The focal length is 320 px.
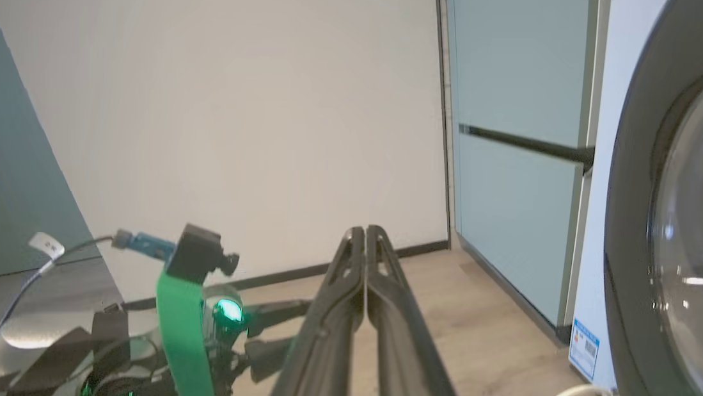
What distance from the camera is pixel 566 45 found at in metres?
0.526

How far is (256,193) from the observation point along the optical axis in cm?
111.5

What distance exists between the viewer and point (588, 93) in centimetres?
49.8

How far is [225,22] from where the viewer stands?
938mm

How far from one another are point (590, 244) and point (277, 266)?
3.277ft

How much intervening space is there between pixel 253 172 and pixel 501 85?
0.809 meters

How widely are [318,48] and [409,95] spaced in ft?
1.067

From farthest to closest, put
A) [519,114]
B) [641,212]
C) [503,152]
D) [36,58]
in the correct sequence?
[36,58] → [503,152] → [519,114] → [641,212]

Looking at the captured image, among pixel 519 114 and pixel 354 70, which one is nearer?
pixel 519 114

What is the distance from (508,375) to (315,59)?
1.018 meters

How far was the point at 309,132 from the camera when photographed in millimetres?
1055

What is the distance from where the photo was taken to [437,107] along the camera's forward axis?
1.044 meters

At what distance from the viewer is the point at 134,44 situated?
94.4 cm

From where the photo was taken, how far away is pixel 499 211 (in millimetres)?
860

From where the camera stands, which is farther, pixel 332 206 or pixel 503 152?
pixel 332 206

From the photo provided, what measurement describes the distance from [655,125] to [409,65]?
0.793 metres

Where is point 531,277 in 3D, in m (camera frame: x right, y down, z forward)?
(0.445, 0.197, 0.749)

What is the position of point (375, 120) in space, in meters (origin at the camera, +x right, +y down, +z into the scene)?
(0.080, -0.260, 1.051)

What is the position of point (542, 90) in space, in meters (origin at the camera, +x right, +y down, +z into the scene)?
(0.389, -0.220, 0.608)

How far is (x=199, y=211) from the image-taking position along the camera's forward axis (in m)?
1.123

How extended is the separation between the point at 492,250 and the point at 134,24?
1.276m

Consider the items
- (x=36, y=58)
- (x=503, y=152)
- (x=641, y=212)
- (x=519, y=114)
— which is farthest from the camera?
(x=36, y=58)

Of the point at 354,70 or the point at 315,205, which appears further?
the point at 315,205
